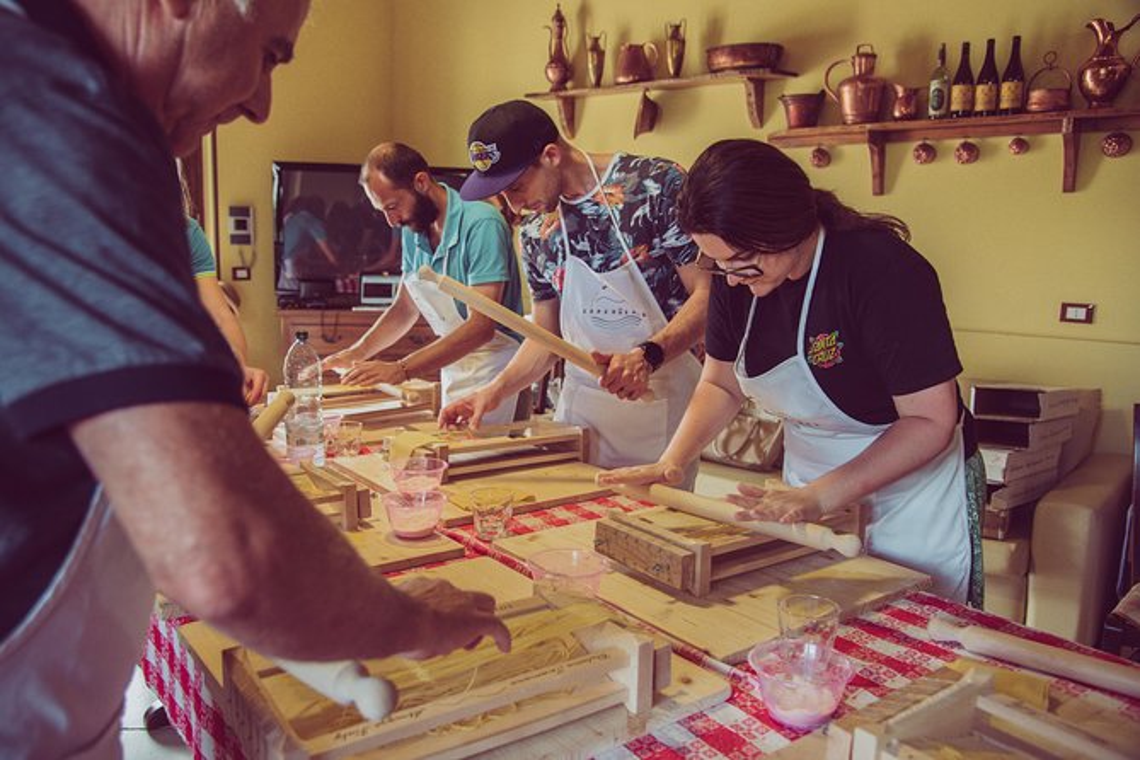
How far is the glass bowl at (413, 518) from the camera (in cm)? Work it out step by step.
Edges: (381, 501), (445, 501)
Real size ≈ 13.7 cm
Apparent size = 445 - 381 = 64 px
Focal length ≈ 930 px
Distance from the camera = focal length · real size / apparent size = 930 · 13.7 / 64 = 199.1 cm
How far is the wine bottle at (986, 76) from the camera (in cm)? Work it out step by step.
Edges: (991, 38), (984, 115)
Real size ≈ 33.6 cm
Apparent size = √((991 - 984)² + (115 - 38)²) = 77 px
Distance from the camera = focal length · real size / apparent size = 930 · 33.6 / 77 = 405.8 cm
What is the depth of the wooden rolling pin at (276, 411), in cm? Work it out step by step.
Edges: (290, 390), (259, 437)
Real size ≈ 13.5 cm
Apparent size = √((290 - 259)² + (437 - 390)²) = 56 px
Distance from the camera = focal length · real size / apparent size = 930 · 13.5 / 56 = 224.2 cm
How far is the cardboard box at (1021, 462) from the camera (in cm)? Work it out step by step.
Edges: (980, 453), (1061, 450)
Real size ≈ 30.9 cm
Apparent size = √((1061 - 980)² + (453 - 450)²) = 81 px
Distance from the camera = focal length · real size / apparent size = 930 · 30.9 / 81 = 354.8 cm
